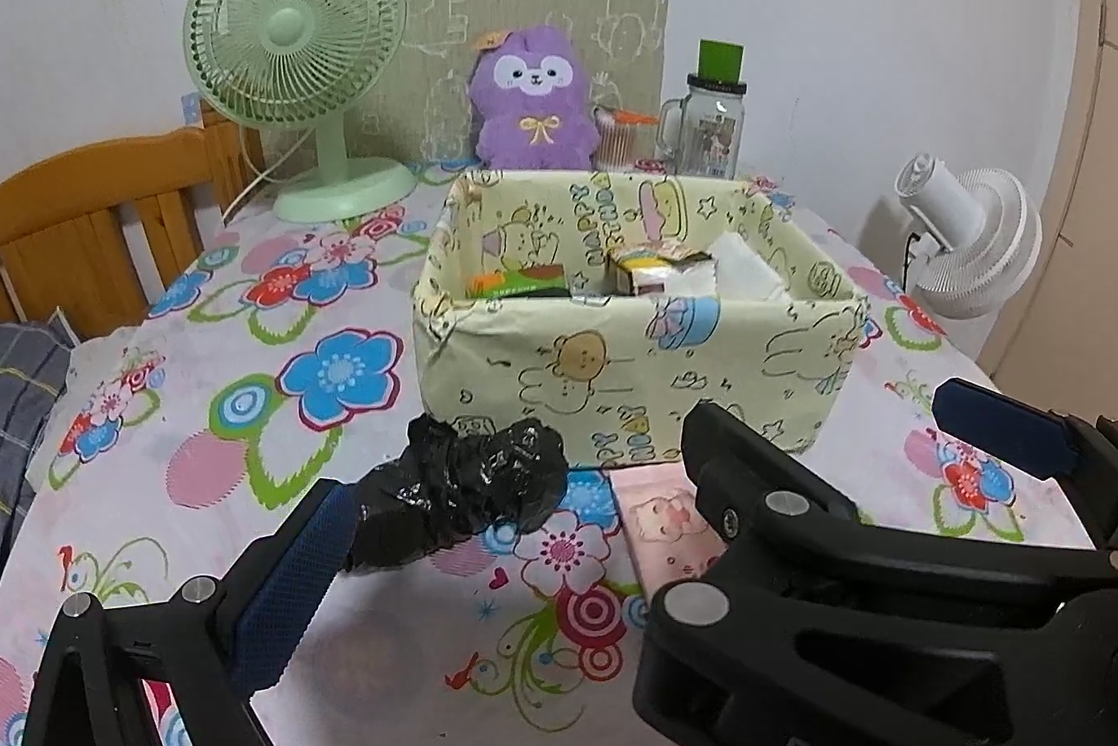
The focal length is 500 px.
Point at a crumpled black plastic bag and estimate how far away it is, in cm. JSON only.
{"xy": [471, 490], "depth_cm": 18.4}
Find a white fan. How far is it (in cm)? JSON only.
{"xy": [969, 237], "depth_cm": 60.1}
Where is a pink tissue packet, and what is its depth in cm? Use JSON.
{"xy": [667, 523], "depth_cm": 20.8}
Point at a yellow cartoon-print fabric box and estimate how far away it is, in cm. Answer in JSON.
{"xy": [634, 376], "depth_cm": 19.9}
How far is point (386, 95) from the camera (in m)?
0.582
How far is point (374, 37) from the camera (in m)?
0.374
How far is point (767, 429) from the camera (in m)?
0.232
